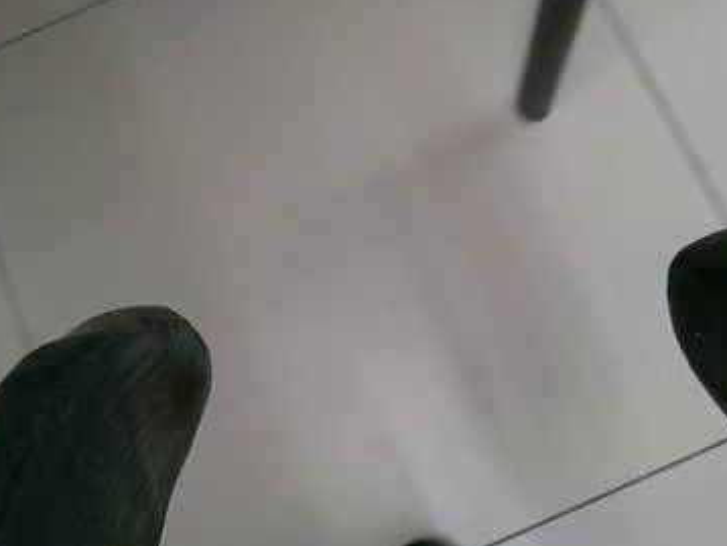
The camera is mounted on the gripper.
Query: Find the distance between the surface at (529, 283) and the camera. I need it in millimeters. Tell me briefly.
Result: Somewhere near 680 millimeters.
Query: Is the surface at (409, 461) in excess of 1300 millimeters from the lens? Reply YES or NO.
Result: NO
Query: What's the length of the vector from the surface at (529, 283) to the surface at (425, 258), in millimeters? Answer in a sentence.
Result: It comes to 84 millimeters.
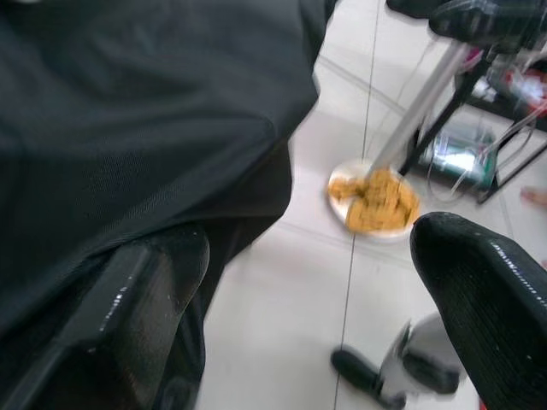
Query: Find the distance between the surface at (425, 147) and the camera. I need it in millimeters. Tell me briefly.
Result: Somewhere near 1074 millimeters.
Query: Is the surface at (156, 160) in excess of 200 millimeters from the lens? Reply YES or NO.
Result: NO
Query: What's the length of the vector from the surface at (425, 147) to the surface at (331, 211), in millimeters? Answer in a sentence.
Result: It comes to 354 millimeters.
